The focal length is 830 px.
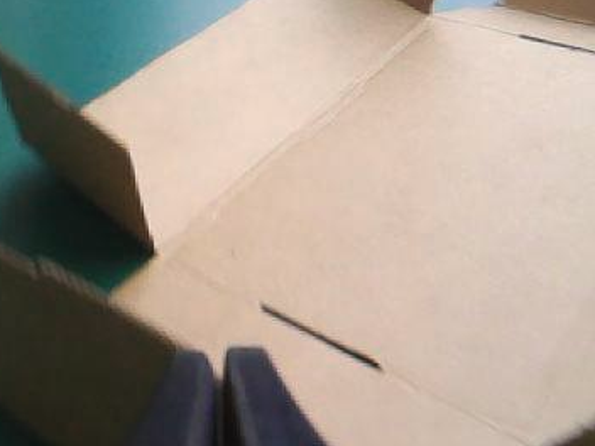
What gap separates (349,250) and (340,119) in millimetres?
106

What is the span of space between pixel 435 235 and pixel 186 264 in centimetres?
12.4

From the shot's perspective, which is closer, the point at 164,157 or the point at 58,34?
the point at 164,157

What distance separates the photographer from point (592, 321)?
0.379 meters

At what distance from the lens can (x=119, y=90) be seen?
0.420 meters

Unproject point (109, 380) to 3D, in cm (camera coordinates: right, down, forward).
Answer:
(-5.8, 4.9, 25.4)

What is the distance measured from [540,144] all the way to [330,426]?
220 millimetres

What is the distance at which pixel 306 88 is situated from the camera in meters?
0.488

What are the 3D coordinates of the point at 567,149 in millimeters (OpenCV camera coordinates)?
(141, -39, 460)

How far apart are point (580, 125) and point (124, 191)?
0.257m

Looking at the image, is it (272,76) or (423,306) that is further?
(272,76)

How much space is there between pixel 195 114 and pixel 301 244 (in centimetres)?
9.3

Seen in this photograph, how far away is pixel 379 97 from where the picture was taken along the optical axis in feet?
1.655

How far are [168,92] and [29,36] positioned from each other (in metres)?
0.174

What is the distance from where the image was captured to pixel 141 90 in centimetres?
42.9

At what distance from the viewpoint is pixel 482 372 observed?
1.152ft

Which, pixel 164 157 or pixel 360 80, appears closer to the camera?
pixel 164 157

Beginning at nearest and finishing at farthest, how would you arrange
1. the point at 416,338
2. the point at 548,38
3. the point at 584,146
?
the point at 416,338 → the point at 584,146 → the point at 548,38

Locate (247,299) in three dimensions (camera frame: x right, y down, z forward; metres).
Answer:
(-0.023, 0.035, 0.378)

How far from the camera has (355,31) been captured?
534 mm

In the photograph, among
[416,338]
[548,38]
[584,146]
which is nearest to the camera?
[416,338]

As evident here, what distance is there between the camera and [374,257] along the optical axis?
40.9 cm

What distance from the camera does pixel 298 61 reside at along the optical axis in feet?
1.583
